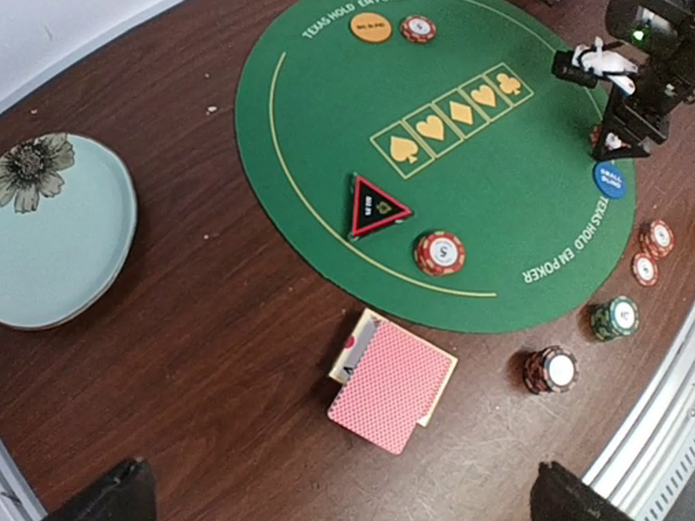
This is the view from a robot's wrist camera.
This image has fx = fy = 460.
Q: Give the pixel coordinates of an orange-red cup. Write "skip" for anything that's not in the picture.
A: skip
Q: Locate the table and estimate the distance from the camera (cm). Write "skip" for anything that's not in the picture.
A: (200,365), 36.8 centimetres
